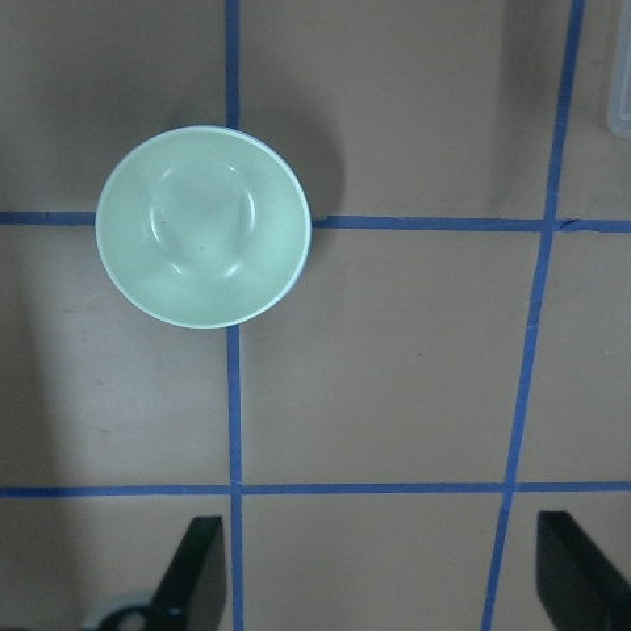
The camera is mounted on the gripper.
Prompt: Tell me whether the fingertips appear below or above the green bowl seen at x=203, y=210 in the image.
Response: below

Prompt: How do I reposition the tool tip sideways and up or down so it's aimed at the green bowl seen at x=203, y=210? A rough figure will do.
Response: 0.11 m to the left; 0.10 m up

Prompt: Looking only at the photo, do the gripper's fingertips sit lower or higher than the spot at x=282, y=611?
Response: higher

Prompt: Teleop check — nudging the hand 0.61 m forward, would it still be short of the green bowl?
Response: no

